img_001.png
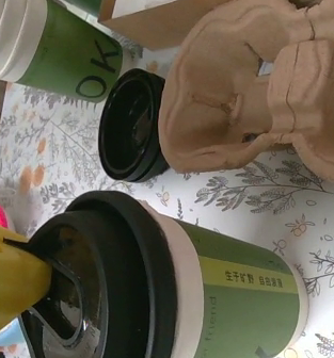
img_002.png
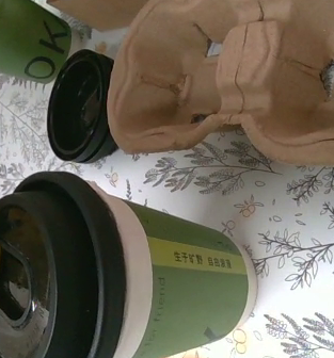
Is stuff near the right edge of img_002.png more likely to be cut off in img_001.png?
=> Yes
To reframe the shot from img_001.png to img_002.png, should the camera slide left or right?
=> Right
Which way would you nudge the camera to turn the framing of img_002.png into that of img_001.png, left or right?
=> Left
